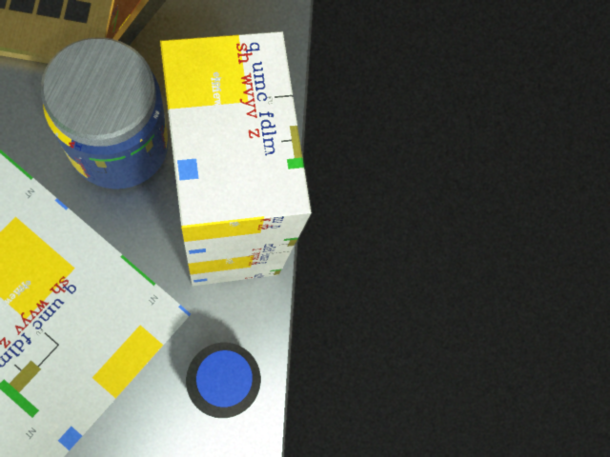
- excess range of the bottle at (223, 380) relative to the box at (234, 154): 5 centimetres.
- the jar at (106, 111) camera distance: 41 centimetres.
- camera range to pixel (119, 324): 47 centimetres.
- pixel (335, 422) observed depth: 106 centimetres.
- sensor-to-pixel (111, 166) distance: 44 centimetres.
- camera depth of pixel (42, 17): 50 centimetres.
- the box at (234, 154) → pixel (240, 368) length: 12 centimetres.
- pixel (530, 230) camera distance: 117 centimetres.
